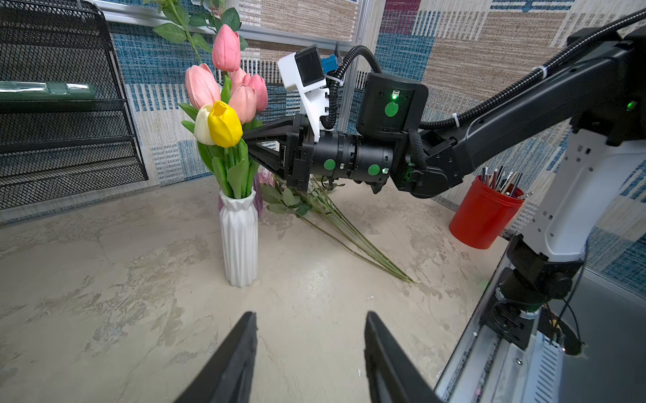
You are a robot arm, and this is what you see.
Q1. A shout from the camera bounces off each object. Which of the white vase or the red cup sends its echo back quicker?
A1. The white vase

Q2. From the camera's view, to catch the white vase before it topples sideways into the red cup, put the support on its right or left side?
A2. Right

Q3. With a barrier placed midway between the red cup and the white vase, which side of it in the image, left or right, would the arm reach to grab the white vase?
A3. Left

